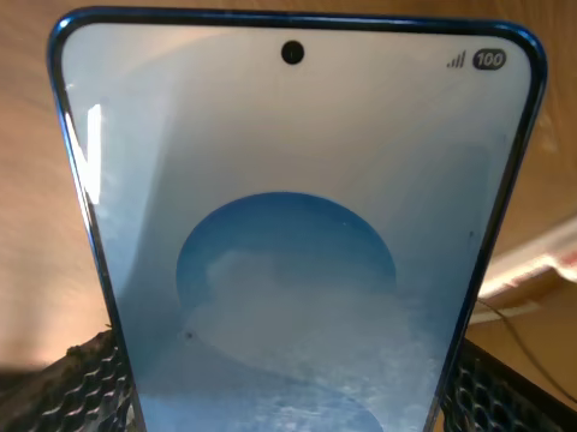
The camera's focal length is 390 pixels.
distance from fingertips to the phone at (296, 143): 2.2 inches
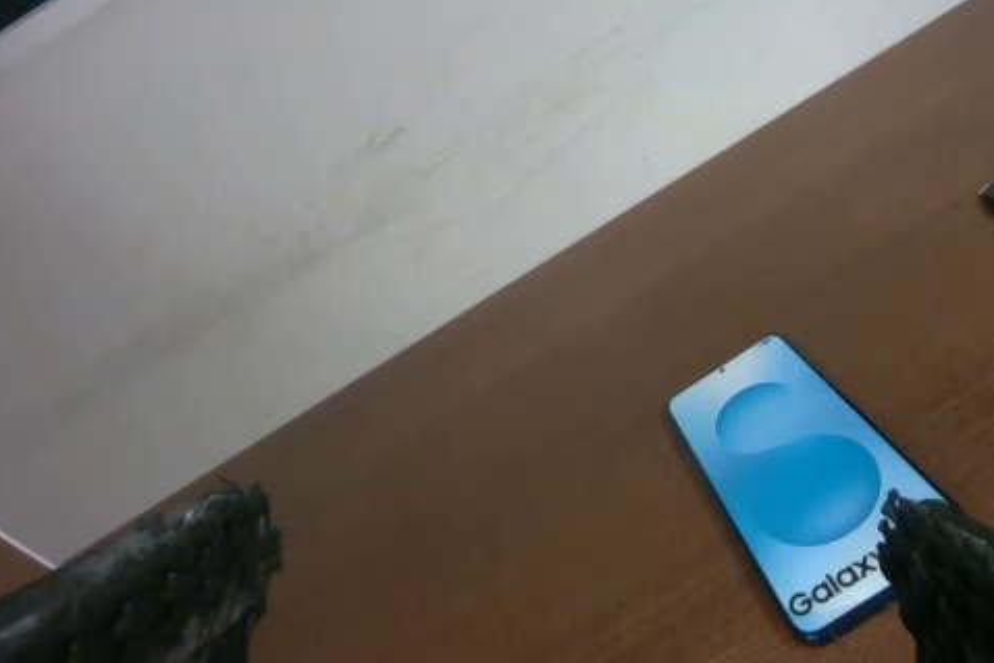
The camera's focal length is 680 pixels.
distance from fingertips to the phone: 9.0 inches
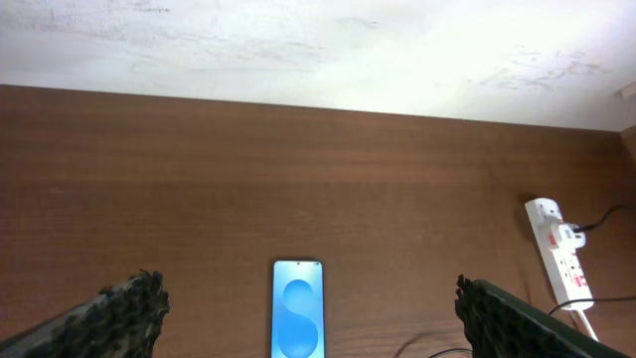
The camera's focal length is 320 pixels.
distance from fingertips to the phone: 15.3 inches
